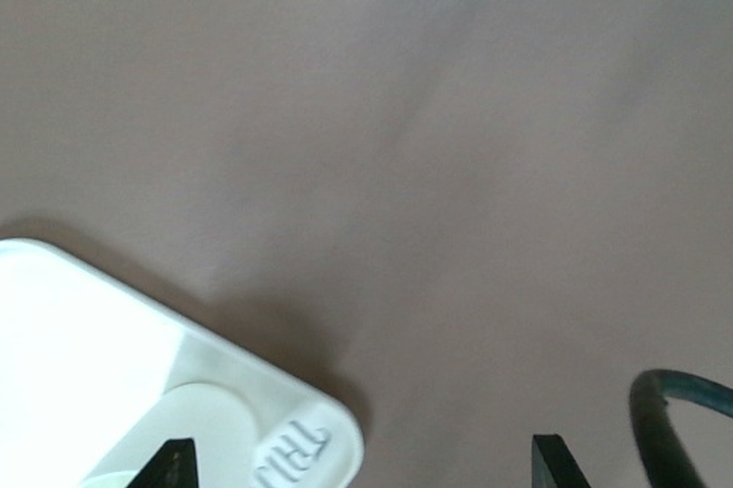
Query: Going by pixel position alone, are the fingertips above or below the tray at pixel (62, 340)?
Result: below
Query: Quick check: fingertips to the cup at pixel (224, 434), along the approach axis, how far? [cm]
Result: 11.2
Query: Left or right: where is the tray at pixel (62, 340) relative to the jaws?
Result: left
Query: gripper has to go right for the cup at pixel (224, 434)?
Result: no
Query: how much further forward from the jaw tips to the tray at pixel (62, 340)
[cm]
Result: 12.7
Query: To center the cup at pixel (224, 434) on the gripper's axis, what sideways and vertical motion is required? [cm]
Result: 7.6 to the left; 5.1 down
